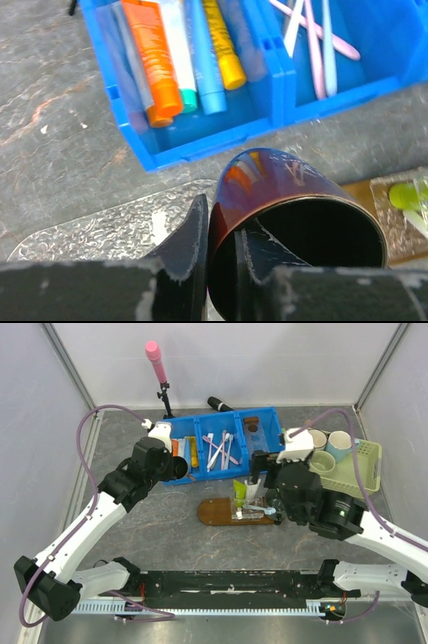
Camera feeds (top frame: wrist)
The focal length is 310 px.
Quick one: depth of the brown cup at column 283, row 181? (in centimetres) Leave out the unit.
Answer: 11.5
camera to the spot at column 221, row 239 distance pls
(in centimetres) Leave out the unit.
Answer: 9.1
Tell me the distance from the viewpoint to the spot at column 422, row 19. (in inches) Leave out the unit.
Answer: 11.0
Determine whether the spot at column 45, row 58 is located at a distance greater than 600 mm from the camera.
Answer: Nope
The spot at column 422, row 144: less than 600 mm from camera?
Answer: Yep
